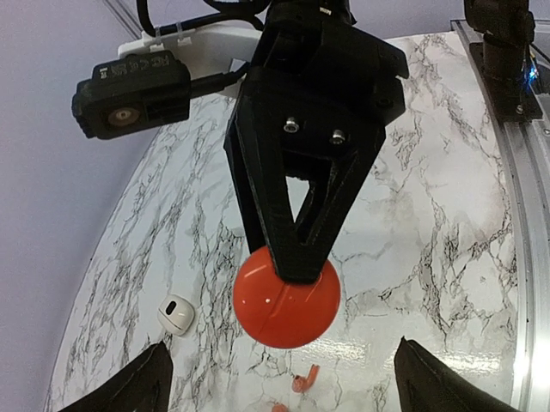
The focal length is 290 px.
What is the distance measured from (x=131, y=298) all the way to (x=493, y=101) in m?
0.60

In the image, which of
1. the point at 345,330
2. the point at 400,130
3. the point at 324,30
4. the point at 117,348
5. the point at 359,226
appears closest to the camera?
the point at 324,30

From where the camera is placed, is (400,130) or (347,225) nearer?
(347,225)

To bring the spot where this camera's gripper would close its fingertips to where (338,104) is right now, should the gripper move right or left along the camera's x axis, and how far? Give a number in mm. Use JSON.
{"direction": "right", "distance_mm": 24}

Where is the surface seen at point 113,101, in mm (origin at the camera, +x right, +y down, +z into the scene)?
(-69, -46, 101)

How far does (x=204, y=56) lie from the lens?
0.12 metres

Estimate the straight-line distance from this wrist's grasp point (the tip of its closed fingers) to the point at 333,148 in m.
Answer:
0.09

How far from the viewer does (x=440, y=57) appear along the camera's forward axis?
1.254 ft

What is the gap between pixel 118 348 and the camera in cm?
36.6

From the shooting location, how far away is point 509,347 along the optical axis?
17.4 centimetres

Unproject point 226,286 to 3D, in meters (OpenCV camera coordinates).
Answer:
(-0.065, 0.090, 0.340)

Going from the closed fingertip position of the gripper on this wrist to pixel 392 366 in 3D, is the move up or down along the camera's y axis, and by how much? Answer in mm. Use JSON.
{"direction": "down", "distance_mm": 82}

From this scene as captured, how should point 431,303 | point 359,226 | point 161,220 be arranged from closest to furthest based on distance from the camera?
1. point 431,303
2. point 359,226
3. point 161,220

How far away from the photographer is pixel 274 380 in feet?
0.83

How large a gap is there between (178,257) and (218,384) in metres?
0.20

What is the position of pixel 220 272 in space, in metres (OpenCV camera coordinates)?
(-0.075, 0.076, 0.355)

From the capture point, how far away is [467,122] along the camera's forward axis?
0.30 meters

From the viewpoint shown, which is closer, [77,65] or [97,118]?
[97,118]

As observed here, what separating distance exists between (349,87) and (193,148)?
48.7cm

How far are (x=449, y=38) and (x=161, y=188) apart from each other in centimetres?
61.4

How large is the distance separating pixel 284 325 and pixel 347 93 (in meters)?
0.10

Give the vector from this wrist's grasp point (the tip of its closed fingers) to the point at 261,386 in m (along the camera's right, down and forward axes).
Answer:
(-0.020, 0.122, 0.163)

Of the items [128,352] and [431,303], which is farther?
[128,352]

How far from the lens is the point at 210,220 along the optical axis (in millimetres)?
414

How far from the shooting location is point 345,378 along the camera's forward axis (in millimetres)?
228

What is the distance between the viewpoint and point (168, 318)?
0.32 metres

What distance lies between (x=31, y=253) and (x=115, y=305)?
0.794ft
